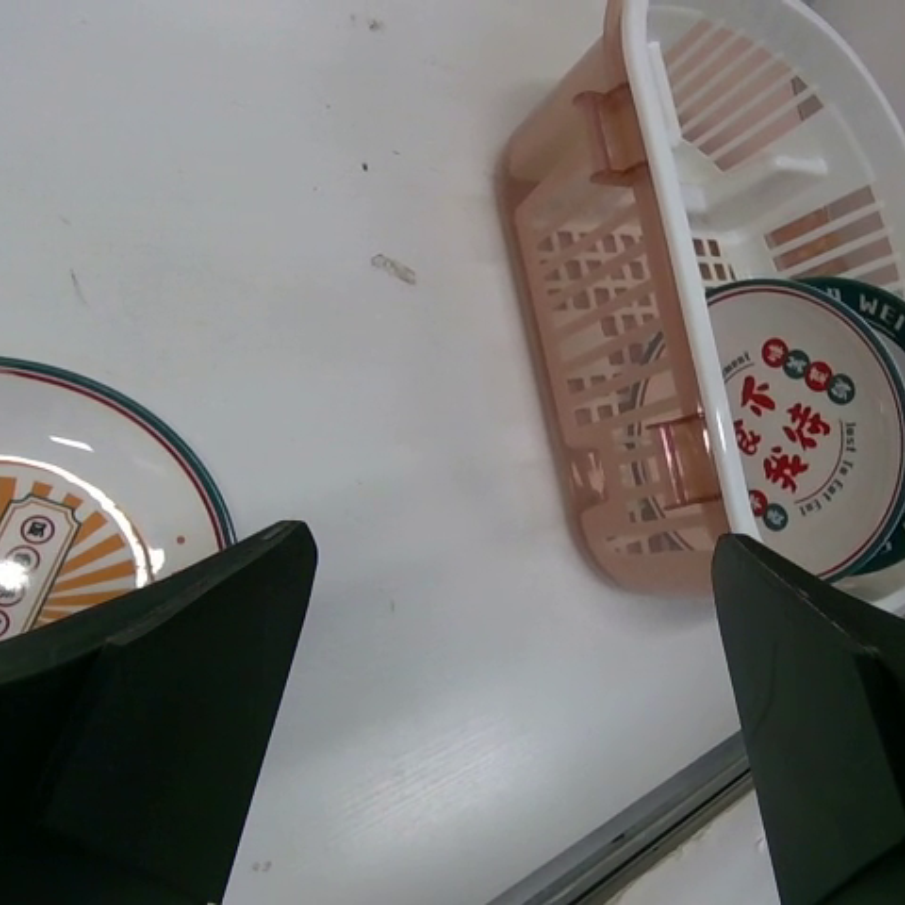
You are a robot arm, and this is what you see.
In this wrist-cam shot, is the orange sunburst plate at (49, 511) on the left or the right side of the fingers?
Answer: Left
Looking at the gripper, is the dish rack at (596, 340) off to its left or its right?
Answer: Right
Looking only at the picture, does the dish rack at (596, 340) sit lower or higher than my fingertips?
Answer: Higher
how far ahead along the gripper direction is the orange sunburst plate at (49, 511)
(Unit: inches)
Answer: 4.1 inches
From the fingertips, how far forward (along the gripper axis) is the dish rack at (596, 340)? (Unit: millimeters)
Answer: 261 millimeters
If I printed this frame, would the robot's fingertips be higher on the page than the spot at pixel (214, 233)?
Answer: No
